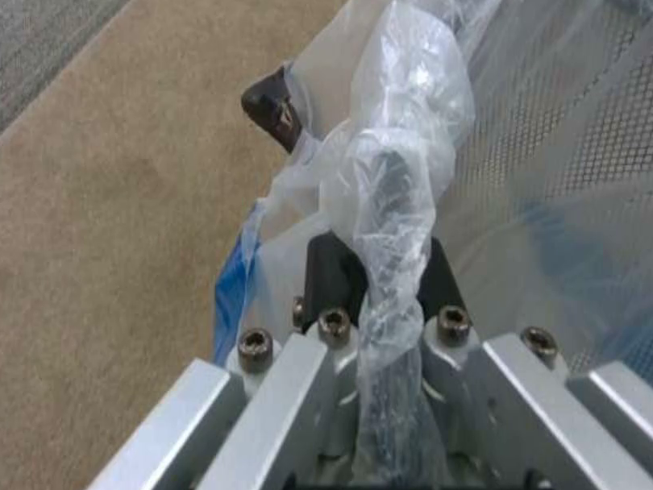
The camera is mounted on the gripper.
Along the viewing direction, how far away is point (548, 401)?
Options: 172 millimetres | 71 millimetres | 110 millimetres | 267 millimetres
71 millimetres
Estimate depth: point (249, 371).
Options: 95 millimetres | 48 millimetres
95 millimetres
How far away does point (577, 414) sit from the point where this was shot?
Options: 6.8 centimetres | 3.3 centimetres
6.8 centimetres
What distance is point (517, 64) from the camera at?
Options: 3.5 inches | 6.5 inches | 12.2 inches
6.5 inches
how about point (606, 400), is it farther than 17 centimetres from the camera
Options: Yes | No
No
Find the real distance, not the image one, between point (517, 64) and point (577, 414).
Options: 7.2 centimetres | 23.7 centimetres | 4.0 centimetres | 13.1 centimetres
13.1 centimetres
